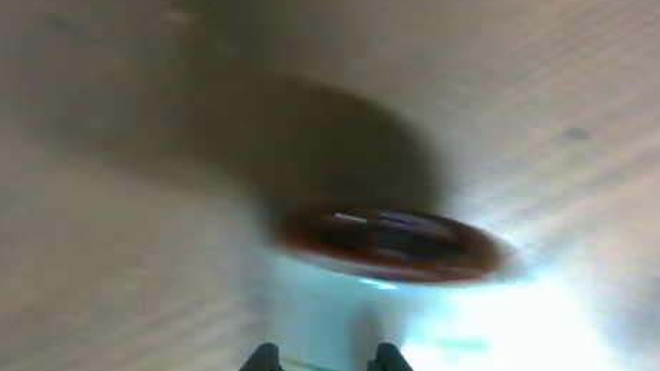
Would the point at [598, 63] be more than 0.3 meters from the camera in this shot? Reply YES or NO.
NO.
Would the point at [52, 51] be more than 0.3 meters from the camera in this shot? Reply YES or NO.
NO.
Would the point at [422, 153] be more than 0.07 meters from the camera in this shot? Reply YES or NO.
YES.
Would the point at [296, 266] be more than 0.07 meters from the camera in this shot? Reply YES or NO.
YES.
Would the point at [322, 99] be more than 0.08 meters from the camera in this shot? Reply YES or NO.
YES.
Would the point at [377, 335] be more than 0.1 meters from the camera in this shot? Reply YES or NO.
YES.
